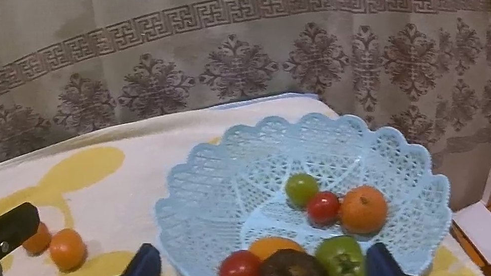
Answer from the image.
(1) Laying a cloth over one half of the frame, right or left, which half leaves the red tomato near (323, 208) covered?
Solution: right
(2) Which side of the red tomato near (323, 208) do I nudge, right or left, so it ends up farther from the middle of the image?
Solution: left
